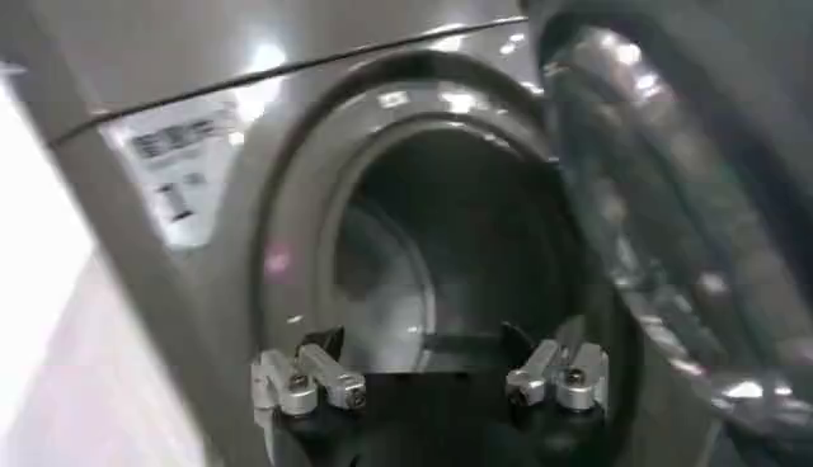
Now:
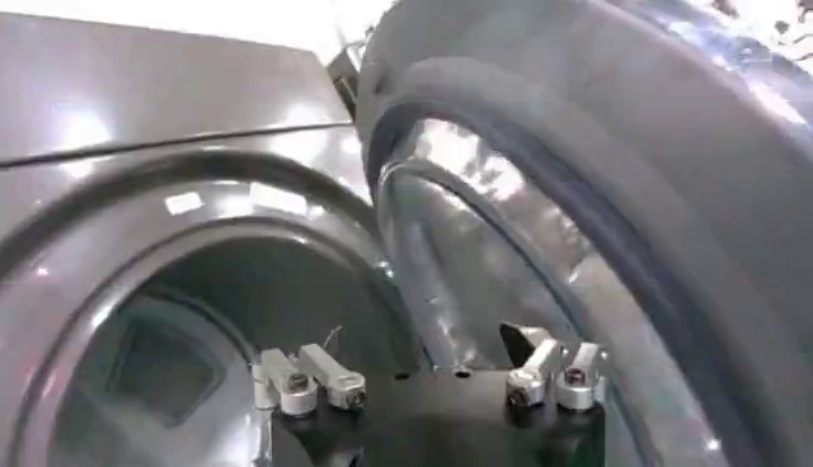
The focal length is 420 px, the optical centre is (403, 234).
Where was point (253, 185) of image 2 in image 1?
[442, 83]
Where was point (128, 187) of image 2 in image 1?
[354, 90]
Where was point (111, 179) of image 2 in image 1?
[343, 81]
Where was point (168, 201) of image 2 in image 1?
[381, 102]
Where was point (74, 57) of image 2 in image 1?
out of view
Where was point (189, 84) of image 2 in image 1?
out of view
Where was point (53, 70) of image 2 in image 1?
out of view
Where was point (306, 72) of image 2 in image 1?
out of view
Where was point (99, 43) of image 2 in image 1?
out of view
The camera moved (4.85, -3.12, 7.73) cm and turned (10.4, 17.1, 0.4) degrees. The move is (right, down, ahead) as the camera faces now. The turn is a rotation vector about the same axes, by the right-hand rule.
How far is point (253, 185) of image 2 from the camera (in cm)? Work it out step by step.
Match in image 1: (442, 83)
Lens distortion: small
With the camera's turn undone = (442, 83) rotated by (-10.4, -17.1, -0.4) degrees = (315, 164)
Parallax in x = 315 - 253 = 62 px
Pixels from centre = 315 - 403 = -88 px
Depth = (focal length × move right - pixels from centre × move ahead) / parallax = (420 × 4.85 - (-88) × 7.73) / 62 = (2037 - (-680.24)) / 62 = 2717.24 / 62 = 43.8 cm
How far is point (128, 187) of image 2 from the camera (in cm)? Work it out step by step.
Match in image 1: (354, 90)
Lens distortion: small
With the camera's turn undone = (354, 90) rotated by (-10.4, -17.1, -0.4) degrees = (223, 164)
Parallax in x = 223 - 128 = 95 px
Pixels from centre = 223 - 403 = -180 px
Depth = (focal length × move right - pixels from centre × move ahead) / parallax = (420 × 4.85 - (-180) × 7.73) / 95 = (2037 - (-1391.4)) / 95 = 3428.4 / 95 = 36.1 cm
